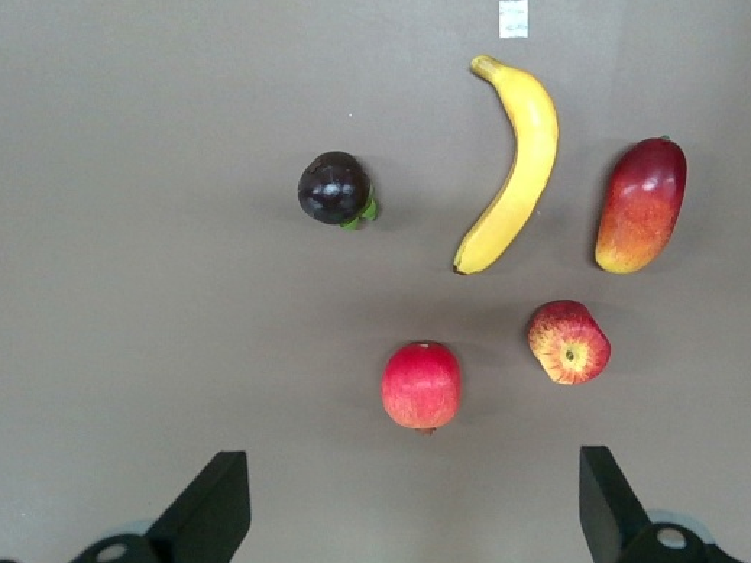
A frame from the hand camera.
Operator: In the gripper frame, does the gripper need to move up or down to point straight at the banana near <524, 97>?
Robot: up
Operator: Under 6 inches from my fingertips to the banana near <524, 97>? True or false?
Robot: false
